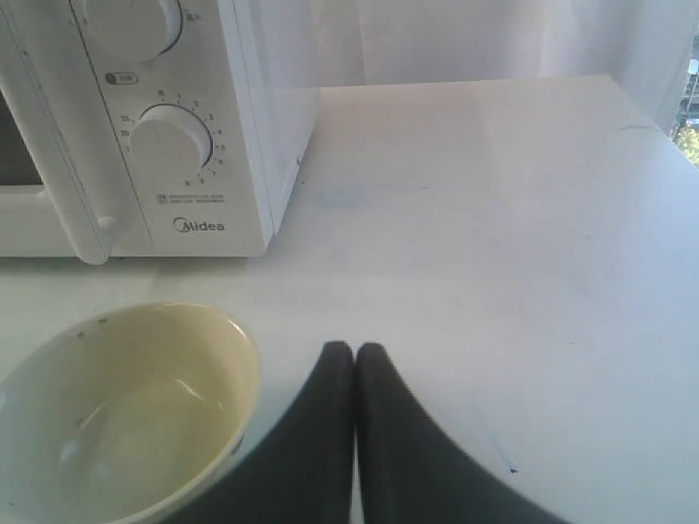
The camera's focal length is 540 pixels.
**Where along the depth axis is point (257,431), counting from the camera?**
The depth is 28.4 cm.

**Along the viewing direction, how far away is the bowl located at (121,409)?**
Depth: 29.0 cm.

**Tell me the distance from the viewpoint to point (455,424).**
I'd say 28.0 cm.

